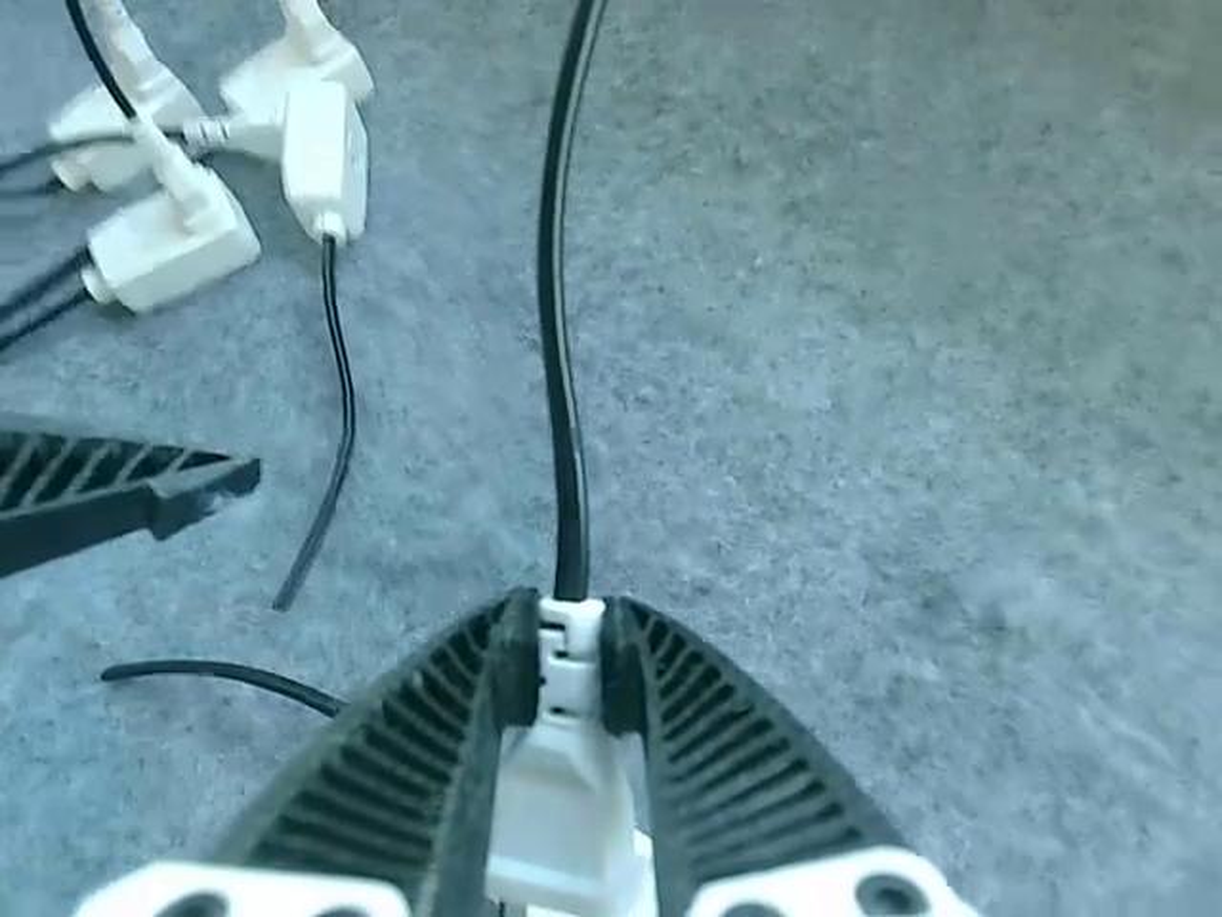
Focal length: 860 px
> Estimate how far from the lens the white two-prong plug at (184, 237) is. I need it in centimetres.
28 cm
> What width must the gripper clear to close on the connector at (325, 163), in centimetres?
3 cm
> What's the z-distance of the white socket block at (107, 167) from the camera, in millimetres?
313 mm
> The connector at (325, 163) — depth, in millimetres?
282 mm
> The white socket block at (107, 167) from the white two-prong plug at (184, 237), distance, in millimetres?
63 mm
